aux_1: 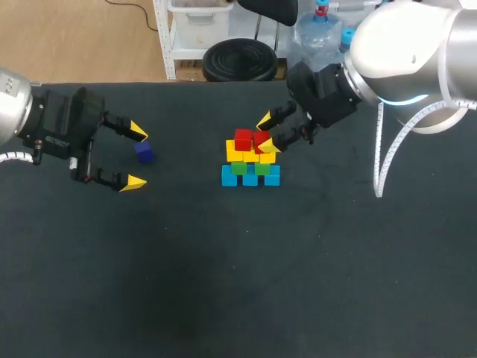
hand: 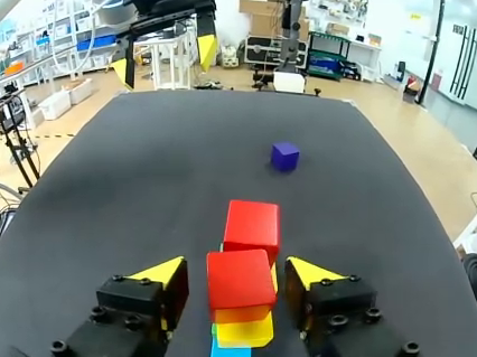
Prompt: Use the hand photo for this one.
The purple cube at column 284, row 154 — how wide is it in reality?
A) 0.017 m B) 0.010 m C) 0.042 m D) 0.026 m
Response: C)

